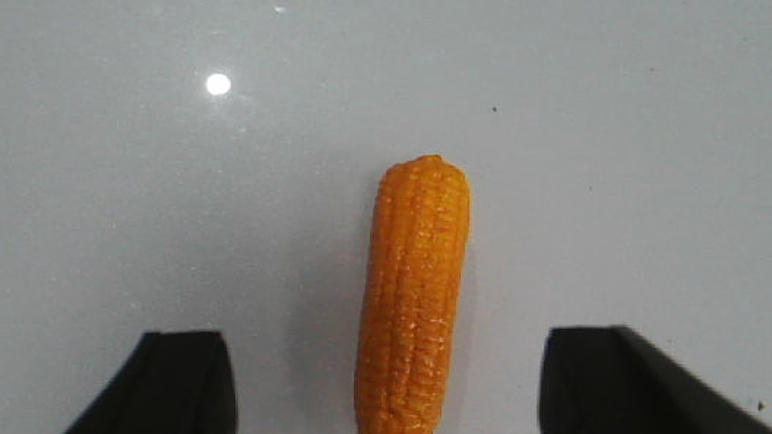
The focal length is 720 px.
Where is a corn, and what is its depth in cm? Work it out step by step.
Pixel: (417, 311)
Opposite edges: (362, 308), (455, 321)
Size in the image = √((455 − 362)² + (321 − 308)²) = 94 px
Real size ≈ 3.9 cm
Distance = focal length × real size ÷ size in the image = 720 × 3.9 ÷ 94 = 29.9 cm
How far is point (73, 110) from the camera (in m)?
0.37
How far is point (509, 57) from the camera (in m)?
0.40
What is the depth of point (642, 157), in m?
0.38
